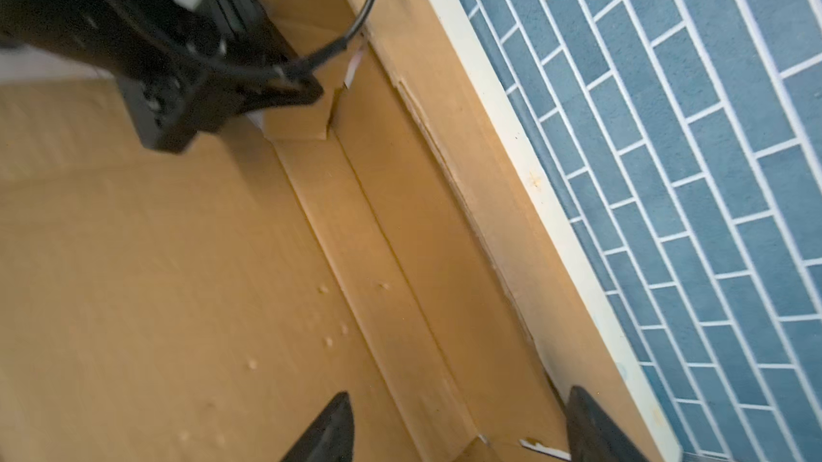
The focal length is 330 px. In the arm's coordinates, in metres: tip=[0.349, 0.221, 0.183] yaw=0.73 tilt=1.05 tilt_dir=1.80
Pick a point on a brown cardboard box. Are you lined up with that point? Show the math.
Brown cardboard box: at (214, 285)
Spot straight below the gripper: (288, 384)
Gap right in the image ≈ -0.052 m
Gap up in the image ≈ 0.054 m
Image right, in the arm's axes = (cos(yaw), sin(yaw)) = (cos(0.73), sin(0.73)) = (0.745, 0.667)
Image up, in the arm's axes = (-sin(yaw), cos(yaw)) = (-0.667, 0.745)
Move = gap right · image right + gap up · image up = -0.052 · (0.745, 0.667) + 0.054 · (-0.667, 0.745) = (-0.075, 0.006) m
New position = tip + move = (0.349, 0.221) + (-0.075, 0.006) = (0.274, 0.227) m
Distance to move = √((-0.075)² + 0.006²) = 0.075 m
Lined up (within 0.02 m)? 0.075 ≥ 0.02, so no
